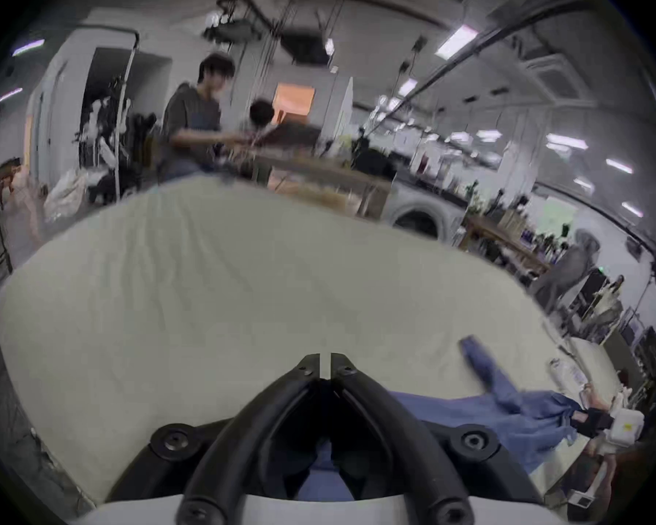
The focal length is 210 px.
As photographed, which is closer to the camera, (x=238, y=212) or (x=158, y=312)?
(x=158, y=312)

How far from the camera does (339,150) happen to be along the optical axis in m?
1.13

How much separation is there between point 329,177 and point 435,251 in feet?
2.21

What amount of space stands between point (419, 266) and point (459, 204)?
0.90 meters

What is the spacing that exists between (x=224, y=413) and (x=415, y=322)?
0.39 metres

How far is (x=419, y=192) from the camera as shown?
3.943ft

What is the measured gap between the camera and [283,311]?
1.107 ft

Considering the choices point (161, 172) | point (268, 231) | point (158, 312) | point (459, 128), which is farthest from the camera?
point (459, 128)

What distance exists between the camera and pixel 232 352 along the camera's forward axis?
0.25 metres

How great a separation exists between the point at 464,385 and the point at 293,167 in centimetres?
117.4

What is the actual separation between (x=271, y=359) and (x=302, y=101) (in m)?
6.36

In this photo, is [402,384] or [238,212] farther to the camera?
[238,212]

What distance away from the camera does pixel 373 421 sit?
0.06m

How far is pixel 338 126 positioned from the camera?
17.435 feet

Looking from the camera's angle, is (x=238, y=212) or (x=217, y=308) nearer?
(x=217, y=308)

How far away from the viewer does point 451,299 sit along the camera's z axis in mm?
543

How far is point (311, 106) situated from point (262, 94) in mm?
1485

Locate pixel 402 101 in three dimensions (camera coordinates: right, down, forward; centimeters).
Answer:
(278.1, -590.2, 587.4)

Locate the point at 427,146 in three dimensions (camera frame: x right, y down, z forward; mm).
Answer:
(3791, -4413, 6590)

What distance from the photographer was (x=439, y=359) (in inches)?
13.15

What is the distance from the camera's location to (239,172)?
1362mm

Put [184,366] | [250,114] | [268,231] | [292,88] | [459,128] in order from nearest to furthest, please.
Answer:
[184,366]
[268,231]
[250,114]
[292,88]
[459,128]

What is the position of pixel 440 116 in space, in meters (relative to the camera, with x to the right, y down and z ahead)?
(4.348, -5.589, 5.956)
